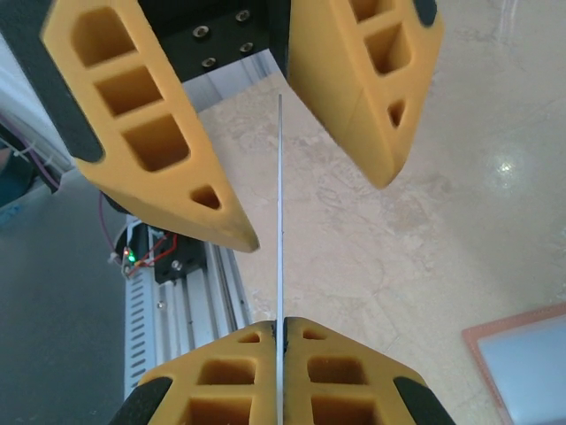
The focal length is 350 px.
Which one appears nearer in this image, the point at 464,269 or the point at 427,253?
the point at 464,269

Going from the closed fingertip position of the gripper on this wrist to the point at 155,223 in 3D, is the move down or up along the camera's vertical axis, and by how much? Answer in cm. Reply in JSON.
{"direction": "up", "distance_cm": 3.1}

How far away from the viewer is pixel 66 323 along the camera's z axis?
461 mm

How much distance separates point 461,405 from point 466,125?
31.1 cm

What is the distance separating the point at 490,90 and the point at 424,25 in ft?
1.45

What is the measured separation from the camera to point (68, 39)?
67 mm

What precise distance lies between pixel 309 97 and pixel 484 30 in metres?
0.55

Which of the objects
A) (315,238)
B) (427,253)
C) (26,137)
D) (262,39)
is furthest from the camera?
(26,137)

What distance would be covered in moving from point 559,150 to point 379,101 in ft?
1.26

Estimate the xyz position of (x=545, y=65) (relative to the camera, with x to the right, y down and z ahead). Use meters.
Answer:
(0.330, -0.180, 0.432)

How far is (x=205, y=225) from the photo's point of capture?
74 millimetres

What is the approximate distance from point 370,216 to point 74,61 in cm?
35.7

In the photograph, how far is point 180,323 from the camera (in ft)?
1.30

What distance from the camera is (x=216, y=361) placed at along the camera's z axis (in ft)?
0.23

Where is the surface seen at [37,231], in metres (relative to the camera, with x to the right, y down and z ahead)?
(-0.441, 0.038, 0.625)

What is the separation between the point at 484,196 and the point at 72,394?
50.0 centimetres

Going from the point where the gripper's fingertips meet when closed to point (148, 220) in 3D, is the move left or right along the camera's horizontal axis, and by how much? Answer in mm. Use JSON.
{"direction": "left", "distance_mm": 33}

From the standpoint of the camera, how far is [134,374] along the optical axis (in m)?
0.38

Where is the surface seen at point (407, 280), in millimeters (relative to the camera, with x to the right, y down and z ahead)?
(122, 67, 334)

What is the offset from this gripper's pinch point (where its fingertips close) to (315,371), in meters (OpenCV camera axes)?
(0.006, -0.001, -0.022)

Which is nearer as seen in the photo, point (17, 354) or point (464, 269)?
point (464, 269)

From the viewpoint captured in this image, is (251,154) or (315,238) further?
(251,154)

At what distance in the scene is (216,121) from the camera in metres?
0.63

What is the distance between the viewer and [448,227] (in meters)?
0.35

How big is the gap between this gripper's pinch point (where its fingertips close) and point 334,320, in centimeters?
25.8

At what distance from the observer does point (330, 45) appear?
0.09 m

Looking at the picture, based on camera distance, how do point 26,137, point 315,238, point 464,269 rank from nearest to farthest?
1. point 464,269
2. point 315,238
3. point 26,137
